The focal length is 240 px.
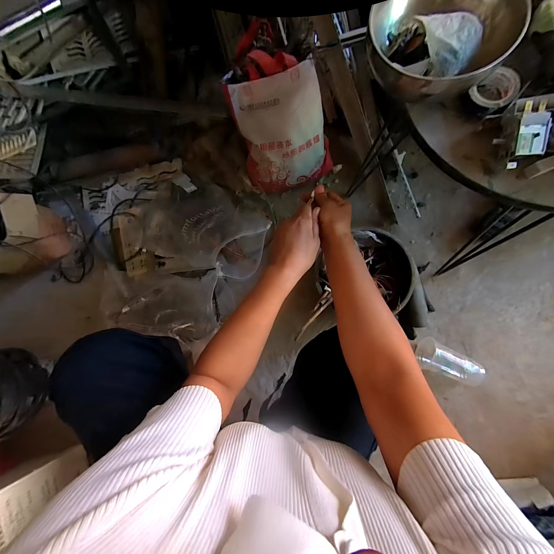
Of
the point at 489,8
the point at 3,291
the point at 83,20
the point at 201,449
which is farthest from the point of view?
the point at 3,291

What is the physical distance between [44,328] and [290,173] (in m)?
1.060

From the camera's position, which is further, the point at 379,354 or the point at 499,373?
the point at 499,373

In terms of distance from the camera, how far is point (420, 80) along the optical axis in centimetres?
28.0

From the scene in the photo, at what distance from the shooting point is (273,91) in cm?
52.8

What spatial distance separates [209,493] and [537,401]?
86.8 centimetres

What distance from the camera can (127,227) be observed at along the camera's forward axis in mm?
822

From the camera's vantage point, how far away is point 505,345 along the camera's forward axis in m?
0.659

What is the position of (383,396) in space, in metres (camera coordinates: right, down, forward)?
(0.123, 0.138, 0.282)

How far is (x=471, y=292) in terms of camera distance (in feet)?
2.247

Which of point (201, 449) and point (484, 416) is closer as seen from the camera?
point (201, 449)

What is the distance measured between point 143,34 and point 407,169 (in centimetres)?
90.1

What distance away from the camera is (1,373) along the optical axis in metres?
0.663

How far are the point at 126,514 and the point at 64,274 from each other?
102.6 cm

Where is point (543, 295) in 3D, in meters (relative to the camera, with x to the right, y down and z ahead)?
(0.709, 0.048, 0.651)

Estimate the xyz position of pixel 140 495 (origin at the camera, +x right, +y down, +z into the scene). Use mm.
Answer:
(-85, 135, 152)

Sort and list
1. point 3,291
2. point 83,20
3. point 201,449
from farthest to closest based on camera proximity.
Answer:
point 3,291
point 83,20
point 201,449

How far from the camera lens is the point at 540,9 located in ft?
0.909

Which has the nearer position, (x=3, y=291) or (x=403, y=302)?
(x=403, y=302)

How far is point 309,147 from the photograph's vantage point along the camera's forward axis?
2.082 feet

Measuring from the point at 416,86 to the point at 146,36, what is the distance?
887 millimetres

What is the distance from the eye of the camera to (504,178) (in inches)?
11.30

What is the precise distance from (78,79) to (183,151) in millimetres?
392
